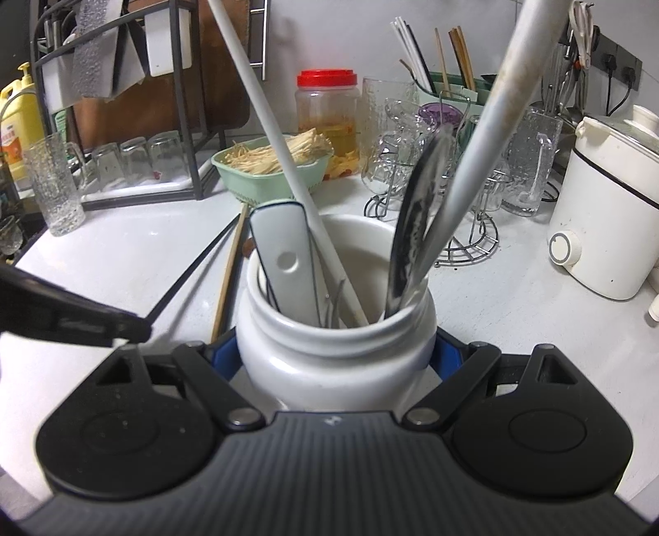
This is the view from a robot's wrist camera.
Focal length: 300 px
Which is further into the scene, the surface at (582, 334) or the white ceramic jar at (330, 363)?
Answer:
the surface at (582, 334)
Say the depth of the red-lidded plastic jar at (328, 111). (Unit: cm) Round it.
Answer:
41 cm
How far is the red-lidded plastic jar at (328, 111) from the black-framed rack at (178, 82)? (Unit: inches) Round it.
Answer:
9 in
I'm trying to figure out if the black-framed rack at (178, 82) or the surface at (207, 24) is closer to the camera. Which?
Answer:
the black-framed rack at (178, 82)
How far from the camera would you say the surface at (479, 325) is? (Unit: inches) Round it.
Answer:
9 in
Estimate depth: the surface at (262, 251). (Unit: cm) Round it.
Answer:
8 cm
